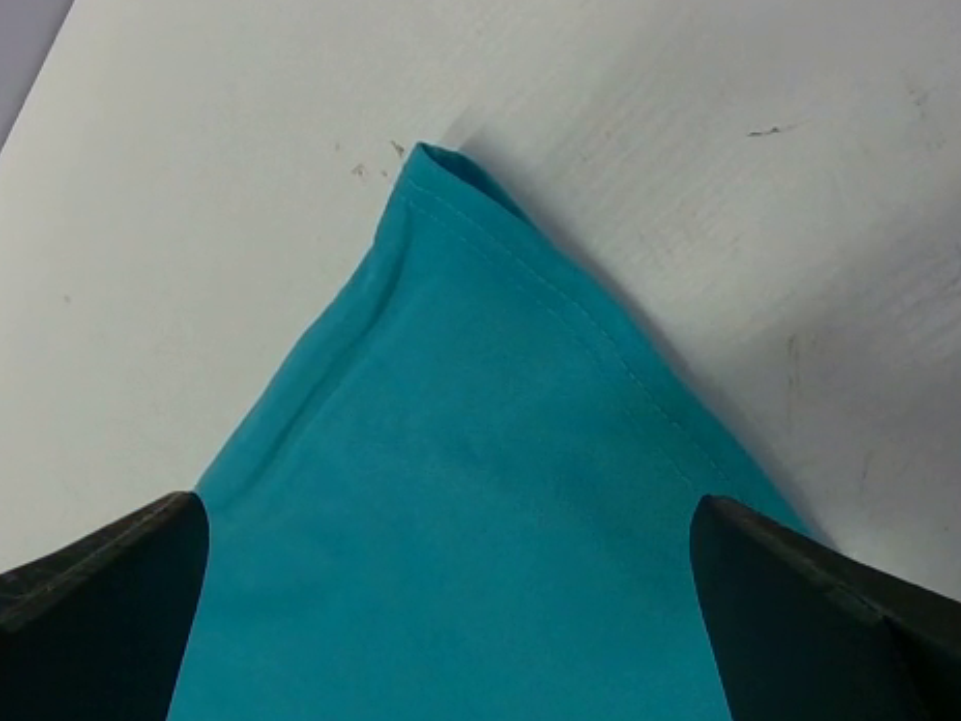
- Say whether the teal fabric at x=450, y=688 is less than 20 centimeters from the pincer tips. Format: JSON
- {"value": true}
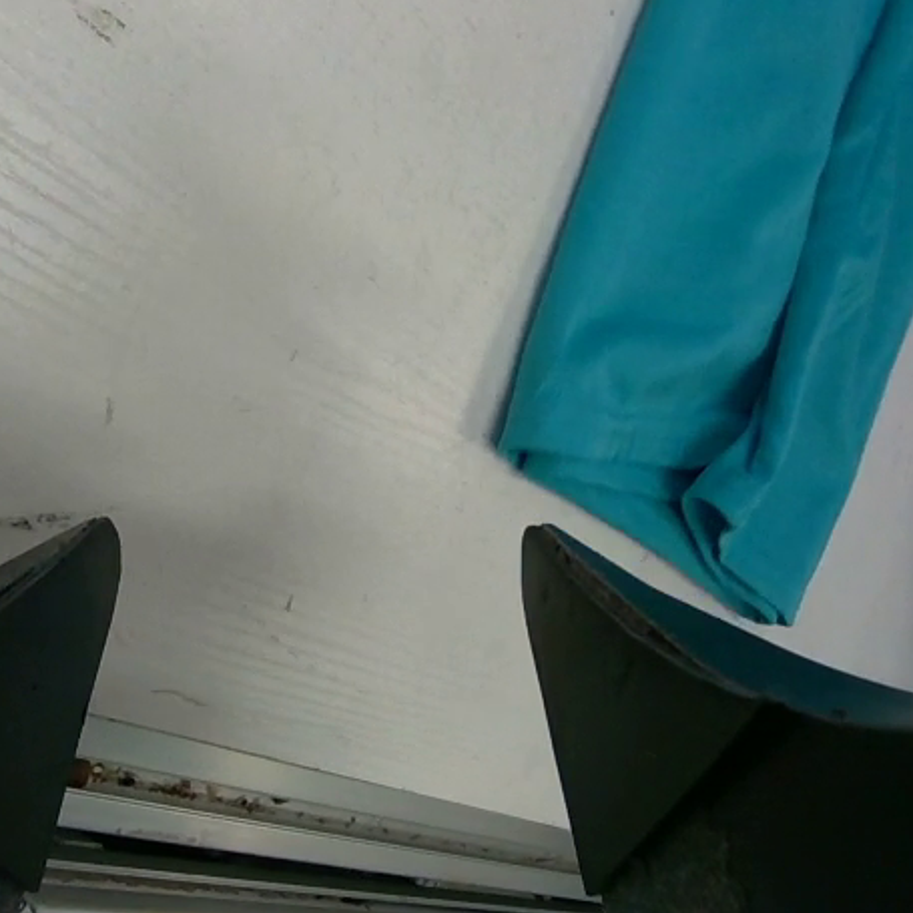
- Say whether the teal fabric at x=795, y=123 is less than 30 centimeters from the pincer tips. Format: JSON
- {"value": true}
